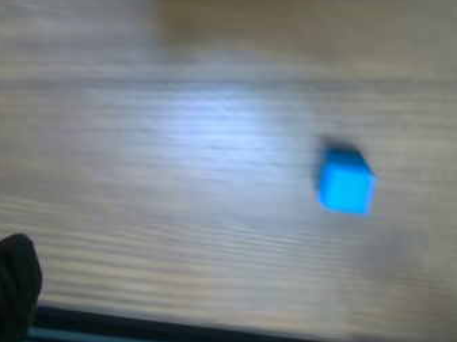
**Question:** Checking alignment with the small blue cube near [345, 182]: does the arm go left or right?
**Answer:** Right.

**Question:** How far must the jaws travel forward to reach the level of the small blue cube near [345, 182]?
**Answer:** 0.135 m from the fingertips.

